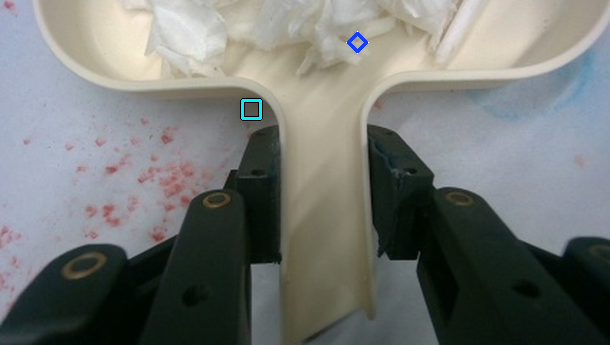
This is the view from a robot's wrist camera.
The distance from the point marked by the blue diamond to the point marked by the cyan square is 4.2 centimeters.
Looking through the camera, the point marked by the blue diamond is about 10.2 centimeters away.
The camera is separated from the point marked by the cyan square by 11.1 centimeters.
